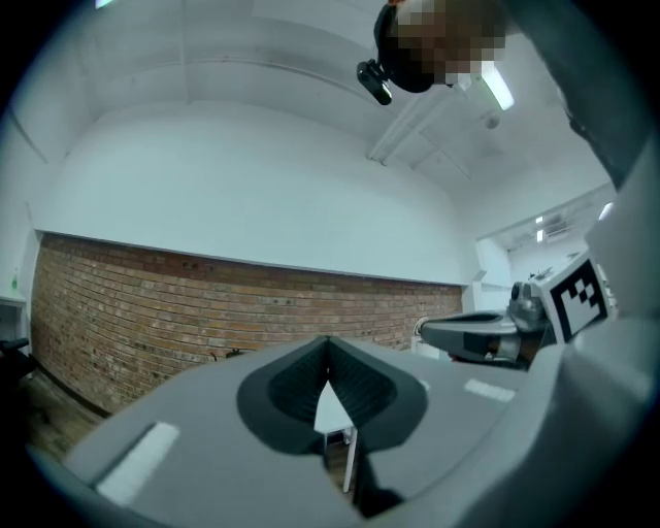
In the actual world, the spot at pixel (x=246, y=134) is how far from the spot at pixel (x=322, y=302) (inches)? Roughly is fine. Just the number. 58
Is the spot at pixel (x=322, y=302) out past 30 inches from the camera? (yes/no) Yes
I'd like the distance from the camera to the spot at pixel (x=246, y=134). Measure in inches. Roughly is fine. Just the number. 38
For the spot at pixel (x=260, y=270) and the spot at pixel (x=351, y=368), whose distance to the camera is larger? spot at pixel (x=260, y=270)
From where this photo was taken, how far away is the spot at pixel (x=211, y=222) (inches)? Roughly is fine. Just the number. 31
Could you work out the distance between the spot at pixel (x=351, y=368) and the spot at pixel (x=401, y=186) (inches)? Roughly is fine. Just the number. 75
From where this photo was taken, how far away is the spot at pixel (x=401, y=186) (inches)? Roughly is fine. Just the number. 61
